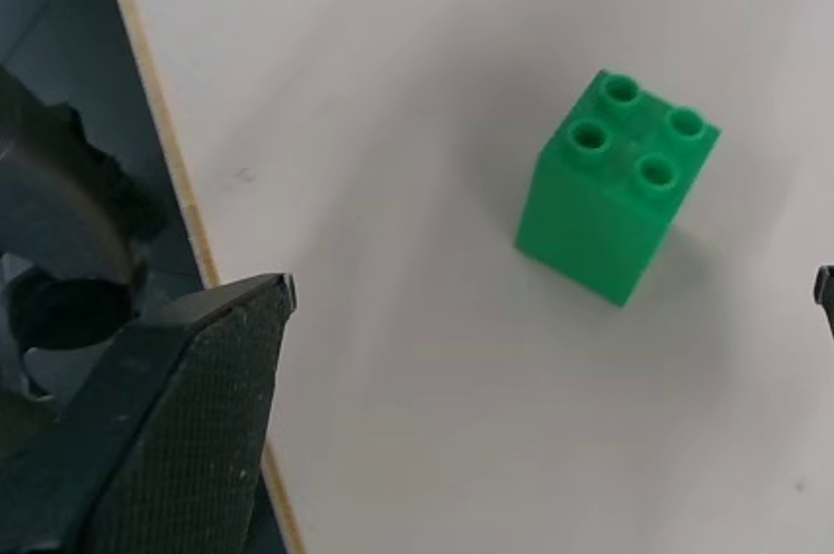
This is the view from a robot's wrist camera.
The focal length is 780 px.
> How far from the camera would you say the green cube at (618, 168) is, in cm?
About 16.3cm from the camera.
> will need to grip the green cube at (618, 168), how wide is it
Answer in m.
I'd say 0.030m.
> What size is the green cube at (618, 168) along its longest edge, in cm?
That's around 4.7cm.
